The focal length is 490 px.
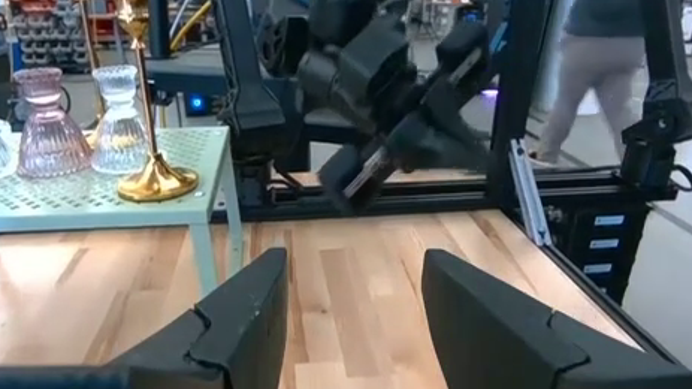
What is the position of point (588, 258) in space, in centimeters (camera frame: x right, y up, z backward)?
(37.6, -9.9, -78.0)

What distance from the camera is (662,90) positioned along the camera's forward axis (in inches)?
26.94

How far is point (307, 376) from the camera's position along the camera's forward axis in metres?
0.416

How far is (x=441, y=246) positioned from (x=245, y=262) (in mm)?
247

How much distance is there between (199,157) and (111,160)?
0.265ft

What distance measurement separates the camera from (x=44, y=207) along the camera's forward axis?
0.360m

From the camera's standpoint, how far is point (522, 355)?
0.223 ft

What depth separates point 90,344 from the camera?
439 mm

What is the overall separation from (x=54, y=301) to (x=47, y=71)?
24.2 cm

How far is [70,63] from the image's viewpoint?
487.3 centimetres

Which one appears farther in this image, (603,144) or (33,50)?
(33,50)

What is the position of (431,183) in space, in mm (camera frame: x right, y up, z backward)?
(129, 18, -756)

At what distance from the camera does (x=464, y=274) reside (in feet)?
0.302

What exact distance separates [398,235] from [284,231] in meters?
0.152

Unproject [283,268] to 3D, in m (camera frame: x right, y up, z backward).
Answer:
(-0.012, -0.014, -0.094)

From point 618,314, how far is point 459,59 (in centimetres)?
31.4

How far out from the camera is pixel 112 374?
0.034 m

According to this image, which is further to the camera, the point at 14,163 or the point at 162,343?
the point at 14,163

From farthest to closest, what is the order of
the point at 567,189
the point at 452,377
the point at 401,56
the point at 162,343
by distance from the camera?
the point at 567,189 > the point at 401,56 > the point at 452,377 > the point at 162,343

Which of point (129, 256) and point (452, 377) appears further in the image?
point (129, 256)

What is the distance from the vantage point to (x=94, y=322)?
1.537ft

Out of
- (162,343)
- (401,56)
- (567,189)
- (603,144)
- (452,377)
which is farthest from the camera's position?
(603,144)

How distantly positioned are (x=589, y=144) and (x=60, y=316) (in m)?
3.574
